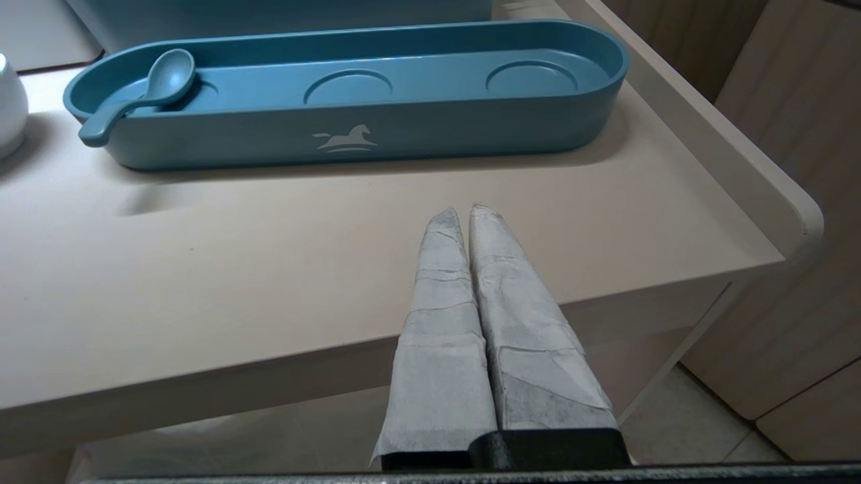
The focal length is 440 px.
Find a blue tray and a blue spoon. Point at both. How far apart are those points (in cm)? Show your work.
Blue tray: pixel (417, 69), depth ≈ 35.3 cm
Blue spoon: pixel (171, 71), depth ≈ 35.6 cm
Gap in the image plane ≈ 20.3 cm
Depth gap = 35.6 − 35.3 = 0.3 cm
Distance = √(gap in the image plane² + depth gap²) = √(20.3² + 0.3²) = 20.3 cm
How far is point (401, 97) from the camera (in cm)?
33.2
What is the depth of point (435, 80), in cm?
34.3
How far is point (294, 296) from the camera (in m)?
0.252
